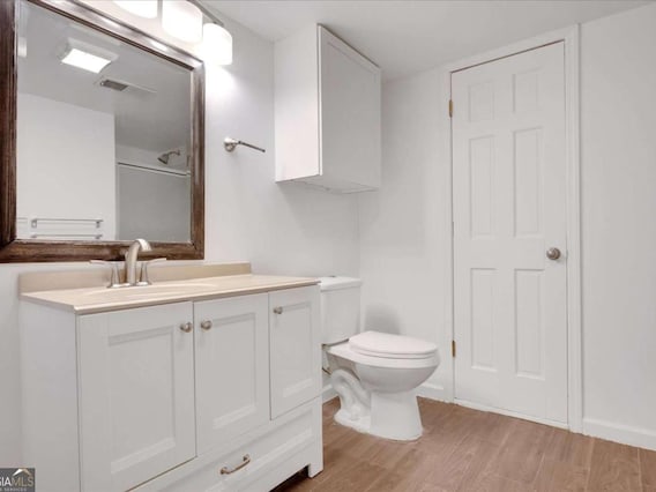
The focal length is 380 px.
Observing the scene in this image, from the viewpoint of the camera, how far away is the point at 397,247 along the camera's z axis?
8.63ft

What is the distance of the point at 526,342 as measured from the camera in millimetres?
2144

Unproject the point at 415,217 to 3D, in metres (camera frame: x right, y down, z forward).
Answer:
(0.59, -0.19, 2.56)

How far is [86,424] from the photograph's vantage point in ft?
3.05

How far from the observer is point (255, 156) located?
78.9 inches

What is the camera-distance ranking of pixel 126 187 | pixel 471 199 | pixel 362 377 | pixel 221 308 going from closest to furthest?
pixel 221 308 < pixel 126 187 < pixel 362 377 < pixel 471 199

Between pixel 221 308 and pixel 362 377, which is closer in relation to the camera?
pixel 221 308

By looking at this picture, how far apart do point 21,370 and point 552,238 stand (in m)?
2.38

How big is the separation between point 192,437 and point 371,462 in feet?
3.02

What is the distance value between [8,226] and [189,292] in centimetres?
60

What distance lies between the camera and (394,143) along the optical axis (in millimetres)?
2656

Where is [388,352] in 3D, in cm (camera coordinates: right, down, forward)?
(30, 52, 186)

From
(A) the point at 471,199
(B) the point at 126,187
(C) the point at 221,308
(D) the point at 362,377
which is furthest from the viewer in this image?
(A) the point at 471,199

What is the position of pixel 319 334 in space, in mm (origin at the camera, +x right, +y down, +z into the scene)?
(-36, 380, 1647)

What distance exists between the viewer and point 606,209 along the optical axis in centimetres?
191

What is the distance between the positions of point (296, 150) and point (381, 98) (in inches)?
40.9

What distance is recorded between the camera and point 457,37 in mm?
2100

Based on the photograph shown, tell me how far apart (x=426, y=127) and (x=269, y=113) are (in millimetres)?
1053

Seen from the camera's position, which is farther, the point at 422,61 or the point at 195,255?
the point at 422,61

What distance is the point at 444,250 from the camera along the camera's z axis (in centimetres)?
242

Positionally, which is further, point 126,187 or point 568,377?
point 568,377

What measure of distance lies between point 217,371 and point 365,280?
1.70 metres

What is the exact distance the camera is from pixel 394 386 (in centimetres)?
188
